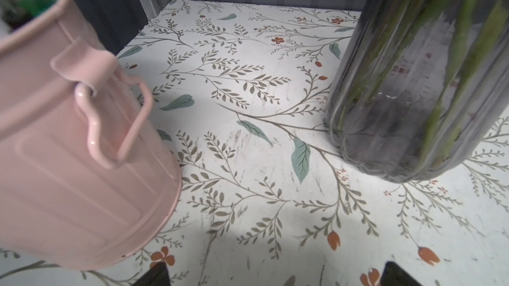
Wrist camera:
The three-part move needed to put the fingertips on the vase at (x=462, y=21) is 7.7 cm to the right, 9.2 cm up and 3.9 cm forward.
